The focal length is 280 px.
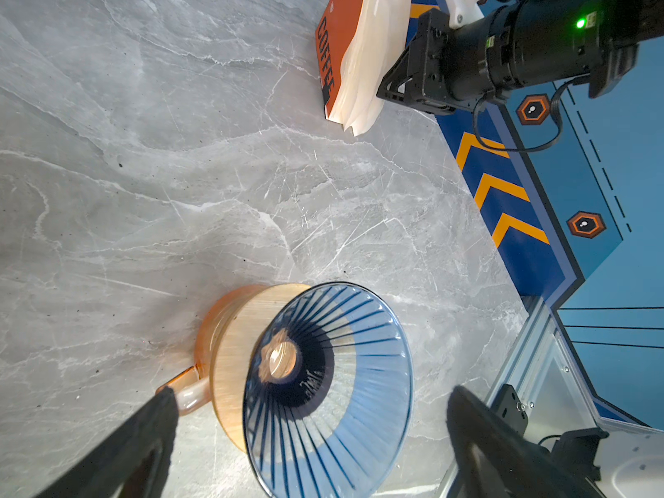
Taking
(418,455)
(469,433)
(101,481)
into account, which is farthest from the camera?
(418,455)

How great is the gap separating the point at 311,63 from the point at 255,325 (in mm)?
337

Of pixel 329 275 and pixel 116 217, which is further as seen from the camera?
pixel 329 275

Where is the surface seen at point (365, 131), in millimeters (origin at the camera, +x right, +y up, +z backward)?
(44, 149, -380)

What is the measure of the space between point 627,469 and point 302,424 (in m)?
0.324

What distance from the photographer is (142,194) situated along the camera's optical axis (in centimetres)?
23.3

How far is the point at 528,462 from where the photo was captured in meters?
0.067

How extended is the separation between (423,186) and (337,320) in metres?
0.337

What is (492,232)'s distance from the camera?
602mm

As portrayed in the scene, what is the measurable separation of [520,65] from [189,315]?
322mm

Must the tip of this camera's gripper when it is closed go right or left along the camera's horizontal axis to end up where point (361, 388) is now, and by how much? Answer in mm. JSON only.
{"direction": "right", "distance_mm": 25}

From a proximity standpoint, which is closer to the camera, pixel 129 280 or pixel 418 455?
pixel 129 280

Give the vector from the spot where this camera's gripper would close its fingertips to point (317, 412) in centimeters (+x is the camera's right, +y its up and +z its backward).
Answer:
(-0.3, -4.6, -8.0)

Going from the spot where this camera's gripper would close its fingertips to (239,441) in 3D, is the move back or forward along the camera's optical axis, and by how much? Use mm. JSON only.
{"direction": "forward", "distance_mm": 60}

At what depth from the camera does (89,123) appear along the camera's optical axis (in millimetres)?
220

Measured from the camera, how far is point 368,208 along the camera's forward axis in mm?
376

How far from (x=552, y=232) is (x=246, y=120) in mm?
548

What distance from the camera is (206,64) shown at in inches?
11.23

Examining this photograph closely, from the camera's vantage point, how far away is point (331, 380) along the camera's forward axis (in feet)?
0.610

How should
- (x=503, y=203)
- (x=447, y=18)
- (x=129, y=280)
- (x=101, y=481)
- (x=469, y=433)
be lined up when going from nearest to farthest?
(x=101, y=481), (x=469, y=433), (x=129, y=280), (x=447, y=18), (x=503, y=203)

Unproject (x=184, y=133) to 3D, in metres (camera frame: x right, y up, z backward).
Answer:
(-0.144, 0.105, -0.261)

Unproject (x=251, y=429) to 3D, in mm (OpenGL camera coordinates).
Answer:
(-34, -70, -115)

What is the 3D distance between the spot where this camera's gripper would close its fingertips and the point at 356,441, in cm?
8.3

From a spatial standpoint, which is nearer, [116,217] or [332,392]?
[332,392]

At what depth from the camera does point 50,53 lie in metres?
0.212

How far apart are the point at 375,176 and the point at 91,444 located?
38.1 centimetres

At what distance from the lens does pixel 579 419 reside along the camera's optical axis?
22.78 inches
